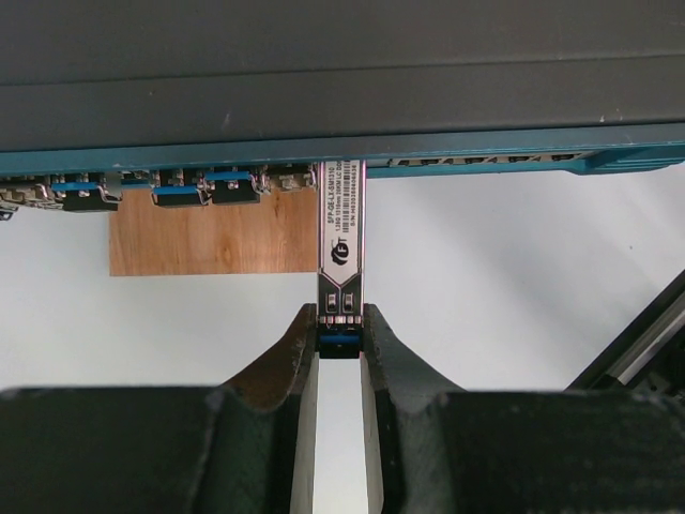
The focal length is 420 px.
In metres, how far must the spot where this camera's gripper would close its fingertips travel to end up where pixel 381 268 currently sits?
0.264

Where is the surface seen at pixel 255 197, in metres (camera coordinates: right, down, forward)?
(-0.024, -0.017, 0.112)

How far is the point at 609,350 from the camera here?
417mm

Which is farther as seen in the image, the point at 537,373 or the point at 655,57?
the point at 537,373

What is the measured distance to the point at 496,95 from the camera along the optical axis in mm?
99

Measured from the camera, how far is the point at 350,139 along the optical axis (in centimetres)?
10.0

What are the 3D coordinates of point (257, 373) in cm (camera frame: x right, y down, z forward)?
(-1.8, 2.3, 8.4)

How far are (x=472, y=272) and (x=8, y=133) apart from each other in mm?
377

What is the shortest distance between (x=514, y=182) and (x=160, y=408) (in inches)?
16.94

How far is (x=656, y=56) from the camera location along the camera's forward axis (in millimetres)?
99

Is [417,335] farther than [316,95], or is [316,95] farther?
[417,335]

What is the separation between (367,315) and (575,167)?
0.084m

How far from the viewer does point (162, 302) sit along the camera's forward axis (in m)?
0.406

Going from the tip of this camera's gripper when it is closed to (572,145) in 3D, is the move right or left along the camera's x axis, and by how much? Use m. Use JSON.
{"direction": "right", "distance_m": 0.056}

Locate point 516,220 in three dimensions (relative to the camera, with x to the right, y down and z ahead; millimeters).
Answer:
(169, -40, 413)

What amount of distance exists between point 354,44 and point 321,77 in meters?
0.011

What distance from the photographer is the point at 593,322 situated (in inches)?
16.41

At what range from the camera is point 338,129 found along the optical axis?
3.90 inches

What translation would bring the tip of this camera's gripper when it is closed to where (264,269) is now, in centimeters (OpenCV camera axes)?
(-7.5, -0.9, 24.6)

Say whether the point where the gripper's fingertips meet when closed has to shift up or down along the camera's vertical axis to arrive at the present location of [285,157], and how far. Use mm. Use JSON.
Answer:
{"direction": "up", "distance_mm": 42}

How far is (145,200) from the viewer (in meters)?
0.396

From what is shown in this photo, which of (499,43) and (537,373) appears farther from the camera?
(537,373)

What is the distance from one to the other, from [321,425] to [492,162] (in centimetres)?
34.8

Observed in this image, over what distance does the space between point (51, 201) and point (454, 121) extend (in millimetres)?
107

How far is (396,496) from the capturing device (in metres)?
0.064
